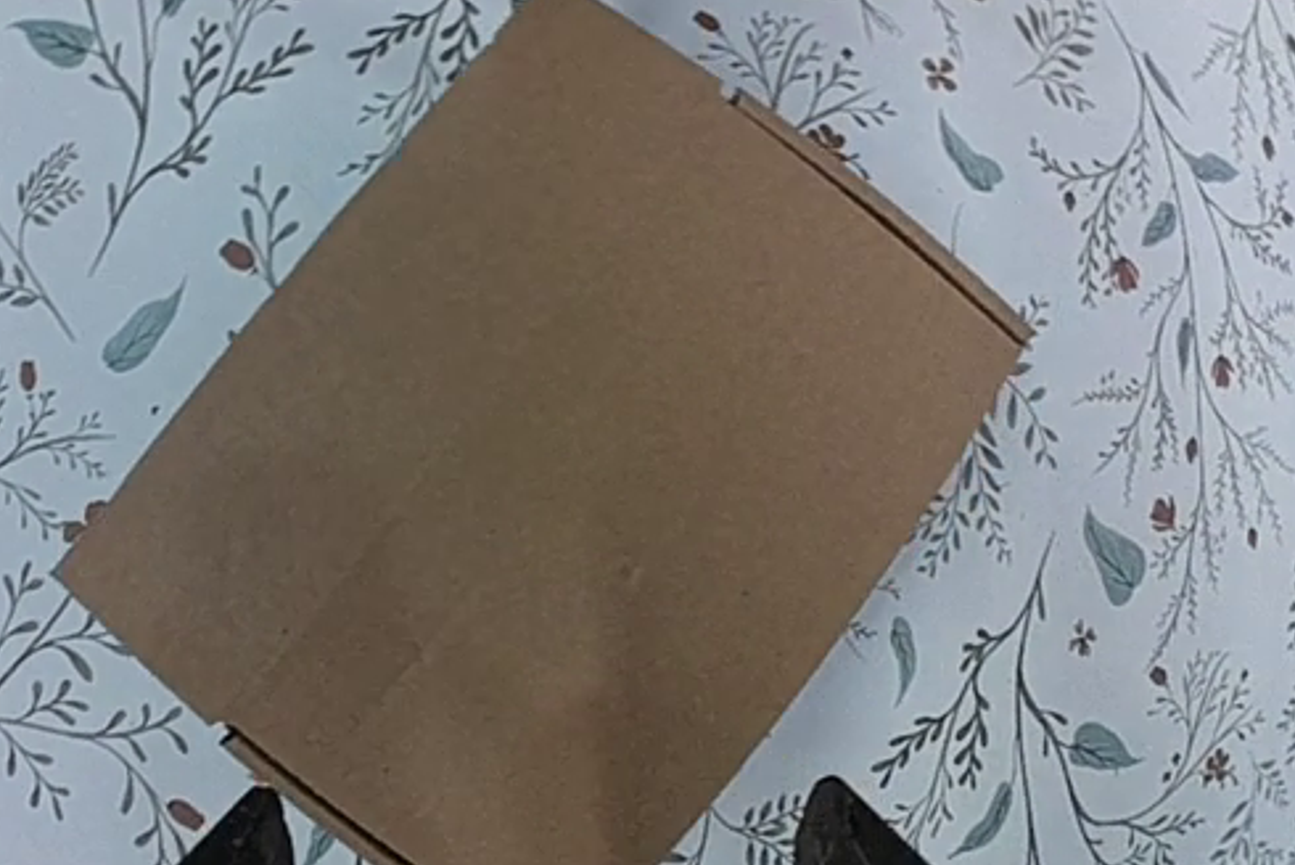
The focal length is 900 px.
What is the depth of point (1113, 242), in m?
0.246
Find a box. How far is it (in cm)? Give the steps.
Position in the image: (532, 498)
Edge pixels: (298, 269), (809, 675)
Size in pixels = sqrt((809 - 298)^2 + (675 - 269)^2) = 653 px
Real size ≈ 13.7 cm
Distance = focal length * real size / size in pixels = 900 * 13.7 / 653 = 18.9 cm
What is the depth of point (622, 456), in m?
0.178
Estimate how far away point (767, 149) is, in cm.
18.9
